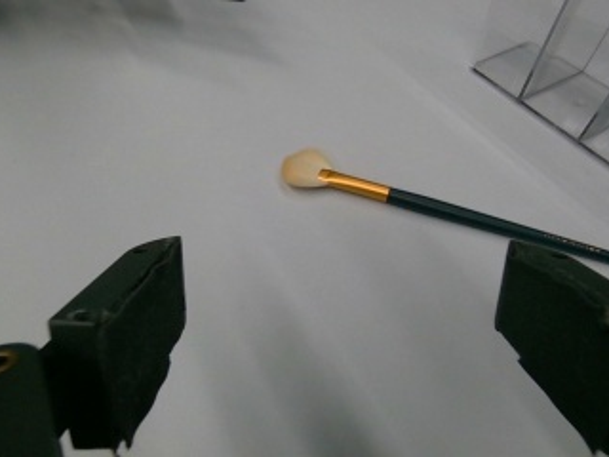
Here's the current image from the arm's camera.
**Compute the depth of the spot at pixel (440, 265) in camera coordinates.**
About 7.1 inches

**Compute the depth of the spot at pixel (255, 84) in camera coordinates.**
About 10.4 inches

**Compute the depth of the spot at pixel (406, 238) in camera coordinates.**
About 7.5 inches

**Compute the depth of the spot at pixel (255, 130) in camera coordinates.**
About 9.3 inches

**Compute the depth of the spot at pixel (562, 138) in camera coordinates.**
About 8.9 inches

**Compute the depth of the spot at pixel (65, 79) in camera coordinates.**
About 10.8 inches

